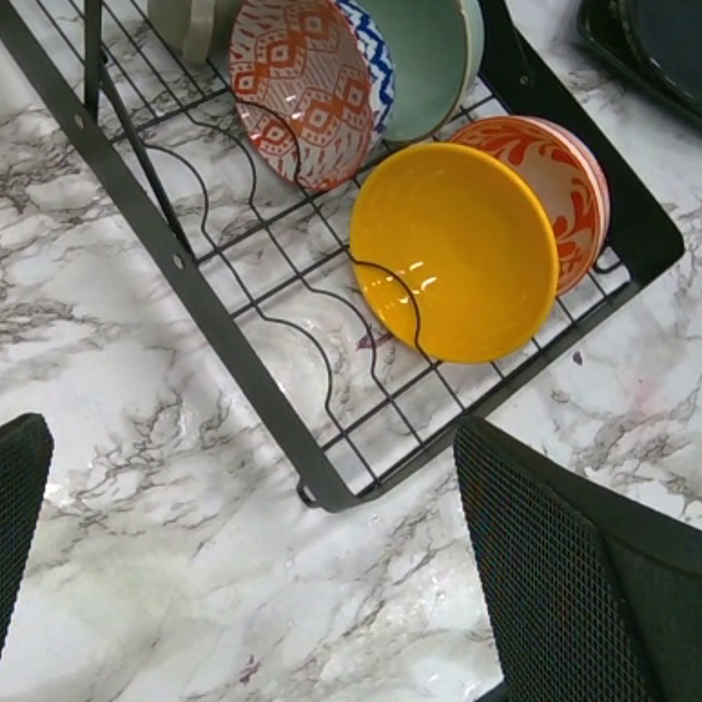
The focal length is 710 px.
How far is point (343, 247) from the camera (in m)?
0.442
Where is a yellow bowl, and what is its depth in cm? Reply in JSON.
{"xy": [445, 216], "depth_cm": 39.5}
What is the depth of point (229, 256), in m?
0.436
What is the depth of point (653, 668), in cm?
7.0
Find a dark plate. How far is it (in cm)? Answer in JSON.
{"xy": [597, 24], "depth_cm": 55.1}
